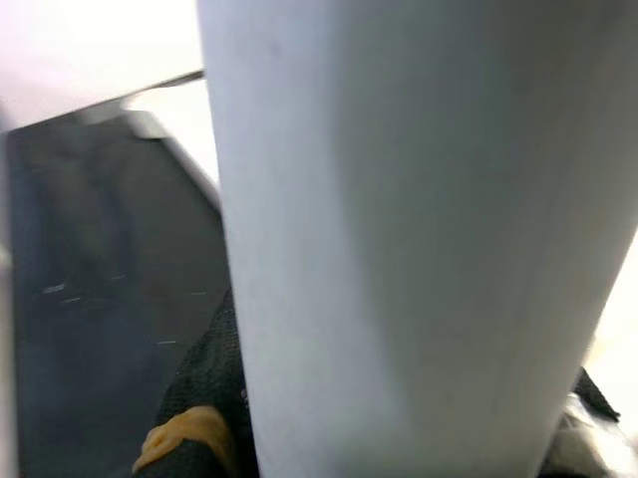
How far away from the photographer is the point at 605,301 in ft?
0.187

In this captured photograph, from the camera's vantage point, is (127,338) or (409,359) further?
(127,338)

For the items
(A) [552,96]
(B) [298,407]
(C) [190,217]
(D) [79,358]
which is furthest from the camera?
(C) [190,217]

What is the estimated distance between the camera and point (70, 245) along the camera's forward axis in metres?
0.299

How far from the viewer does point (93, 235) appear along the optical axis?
304 mm

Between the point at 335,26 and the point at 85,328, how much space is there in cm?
25.1

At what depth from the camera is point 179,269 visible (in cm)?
26.3

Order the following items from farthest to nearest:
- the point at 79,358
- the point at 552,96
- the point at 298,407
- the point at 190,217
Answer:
the point at 190,217 → the point at 79,358 → the point at 298,407 → the point at 552,96

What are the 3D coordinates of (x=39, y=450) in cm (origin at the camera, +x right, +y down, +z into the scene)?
(-12.7, 10.0, 18.7)

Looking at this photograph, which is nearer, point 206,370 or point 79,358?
point 206,370

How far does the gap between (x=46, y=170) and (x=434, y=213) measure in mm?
456

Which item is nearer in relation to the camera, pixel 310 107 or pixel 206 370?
pixel 310 107

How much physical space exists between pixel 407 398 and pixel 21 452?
0.701ft

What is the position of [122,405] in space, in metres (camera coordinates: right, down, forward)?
(-0.095, 0.085, 0.198)

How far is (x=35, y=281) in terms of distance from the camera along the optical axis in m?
0.274

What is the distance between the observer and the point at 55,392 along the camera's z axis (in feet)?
0.680

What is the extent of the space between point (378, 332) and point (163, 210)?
29.4cm

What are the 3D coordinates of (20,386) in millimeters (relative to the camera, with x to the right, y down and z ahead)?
(-155, 80, 213)

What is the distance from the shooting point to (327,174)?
4.7 cm

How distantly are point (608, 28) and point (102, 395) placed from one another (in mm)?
236

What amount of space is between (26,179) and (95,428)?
0.996ft

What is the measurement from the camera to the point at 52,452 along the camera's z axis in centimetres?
18.5

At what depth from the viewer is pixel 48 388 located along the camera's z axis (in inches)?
8.25
